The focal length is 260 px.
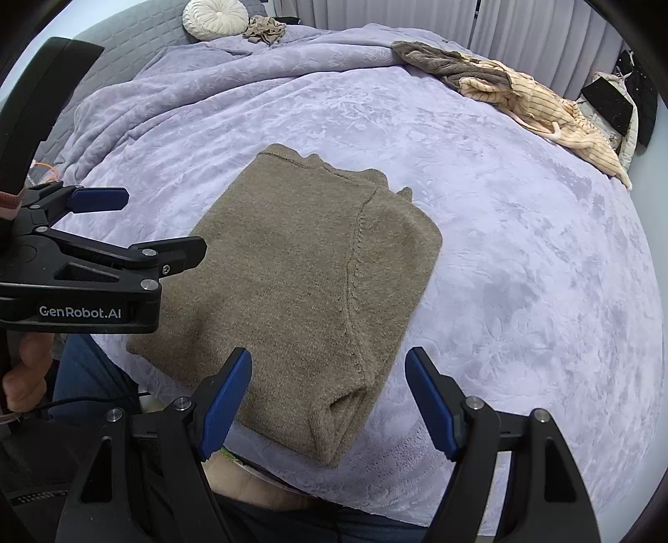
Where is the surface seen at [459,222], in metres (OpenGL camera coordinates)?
(0.154, 0.073, -0.265)

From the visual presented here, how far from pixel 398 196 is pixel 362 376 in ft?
0.592

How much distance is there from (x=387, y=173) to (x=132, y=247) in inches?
11.92

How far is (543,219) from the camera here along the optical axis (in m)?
0.269

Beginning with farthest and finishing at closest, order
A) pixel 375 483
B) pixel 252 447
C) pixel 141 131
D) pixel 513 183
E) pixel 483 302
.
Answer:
pixel 141 131
pixel 513 183
pixel 483 302
pixel 252 447
pixel 375 483

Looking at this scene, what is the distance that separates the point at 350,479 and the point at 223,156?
0.434 m

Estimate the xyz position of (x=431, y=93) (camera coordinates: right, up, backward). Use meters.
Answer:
(0.240, 0.439, -0.431)

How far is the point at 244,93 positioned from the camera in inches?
17.27

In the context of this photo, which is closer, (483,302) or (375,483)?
(375,483)

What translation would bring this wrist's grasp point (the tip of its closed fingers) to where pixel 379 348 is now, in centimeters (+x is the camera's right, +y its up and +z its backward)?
(3.3, -0.6, -3.6)

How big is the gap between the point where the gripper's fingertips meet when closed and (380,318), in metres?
0.057

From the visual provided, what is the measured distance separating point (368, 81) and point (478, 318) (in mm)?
551

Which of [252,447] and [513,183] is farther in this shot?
[513,183]

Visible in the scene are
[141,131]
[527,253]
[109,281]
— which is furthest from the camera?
[141,131]

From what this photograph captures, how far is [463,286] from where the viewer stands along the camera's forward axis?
0.733 ft

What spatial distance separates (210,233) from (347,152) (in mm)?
230

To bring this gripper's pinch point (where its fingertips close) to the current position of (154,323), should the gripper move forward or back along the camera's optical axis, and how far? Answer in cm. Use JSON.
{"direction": "back", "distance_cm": 4.9}

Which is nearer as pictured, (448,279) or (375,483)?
(375,483)

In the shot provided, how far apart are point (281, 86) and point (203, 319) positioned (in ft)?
1.804

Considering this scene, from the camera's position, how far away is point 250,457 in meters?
0.198

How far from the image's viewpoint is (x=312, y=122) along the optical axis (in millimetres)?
374

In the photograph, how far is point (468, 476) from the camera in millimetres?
44

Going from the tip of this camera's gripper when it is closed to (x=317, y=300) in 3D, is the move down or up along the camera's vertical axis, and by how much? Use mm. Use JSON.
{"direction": "up", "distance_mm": 26}

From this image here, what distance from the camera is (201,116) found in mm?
407

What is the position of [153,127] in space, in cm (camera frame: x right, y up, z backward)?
(-39.1, 35.5, -39.6)

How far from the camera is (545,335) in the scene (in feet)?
0.632

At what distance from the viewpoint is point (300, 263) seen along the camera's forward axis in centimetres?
19.8
